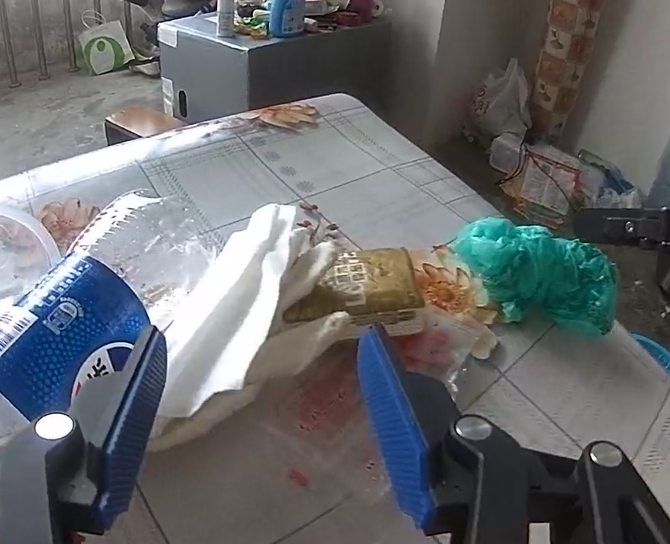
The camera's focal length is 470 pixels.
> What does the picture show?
It shows a gripper reaching over a cluttered table covered with packaging, plastic and crumpled white material.
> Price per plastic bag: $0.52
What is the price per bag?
The price is $0.52 per bag.
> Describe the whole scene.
A table with a patterned, floral cover holds crumpled white paper or cloth, a blue container, clear plastic, a gold-coloured package and a crumpled green plastic bag. Dark gripper jaws with blue ridged pads reach in from the bottom edge. Behind the table are a grey box with items on top and some bags on the floor near the wall.
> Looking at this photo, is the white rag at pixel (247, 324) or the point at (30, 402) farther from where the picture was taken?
The white rag at pixel (247, 324)
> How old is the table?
Can't tell from the photo.
